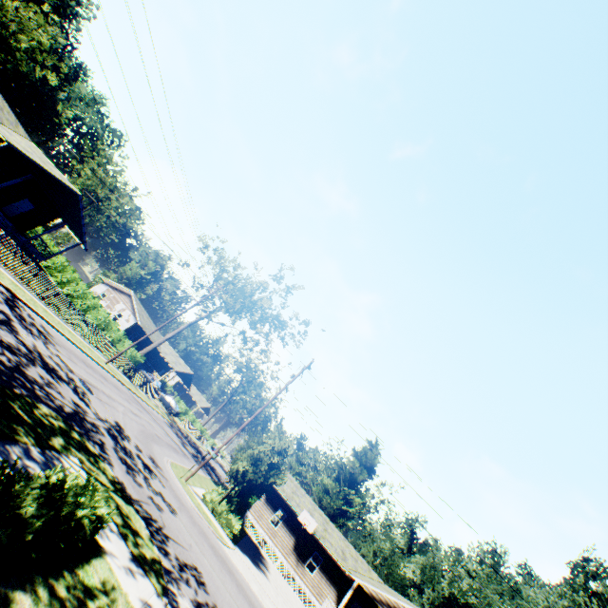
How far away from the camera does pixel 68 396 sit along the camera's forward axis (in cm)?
1156

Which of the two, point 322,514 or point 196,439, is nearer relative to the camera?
point 322,514

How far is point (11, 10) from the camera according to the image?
39375 millimetres

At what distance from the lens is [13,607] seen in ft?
13.0

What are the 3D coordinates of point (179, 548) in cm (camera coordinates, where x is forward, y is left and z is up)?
(1051, 432, -846)

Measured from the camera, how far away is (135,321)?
45906 millimetres

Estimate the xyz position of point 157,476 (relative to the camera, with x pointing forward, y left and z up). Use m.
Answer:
(14.66, 7.08, -8.32)

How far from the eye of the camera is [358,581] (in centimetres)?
2453

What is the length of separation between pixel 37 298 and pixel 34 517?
770 inches

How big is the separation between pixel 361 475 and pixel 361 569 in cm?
1341

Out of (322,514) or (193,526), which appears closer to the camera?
(193,526)

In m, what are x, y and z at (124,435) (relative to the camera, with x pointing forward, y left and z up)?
(14.70, 8.66, -6.36)

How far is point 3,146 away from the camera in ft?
72.0

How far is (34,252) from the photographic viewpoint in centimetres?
2786

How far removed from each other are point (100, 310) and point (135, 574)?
33.6 m

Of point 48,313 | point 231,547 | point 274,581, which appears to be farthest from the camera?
point 274,581

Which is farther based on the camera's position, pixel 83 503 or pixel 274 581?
pixel 274 581

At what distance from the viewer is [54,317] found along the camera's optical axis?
19.5m

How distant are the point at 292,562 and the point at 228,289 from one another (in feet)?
105

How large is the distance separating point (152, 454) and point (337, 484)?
32.7 m

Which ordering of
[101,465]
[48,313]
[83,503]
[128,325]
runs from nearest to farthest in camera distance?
[83,503] → [101,465] → [48,313] → [128,325]

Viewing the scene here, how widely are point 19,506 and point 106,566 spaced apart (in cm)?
325

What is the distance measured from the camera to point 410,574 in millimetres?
61625
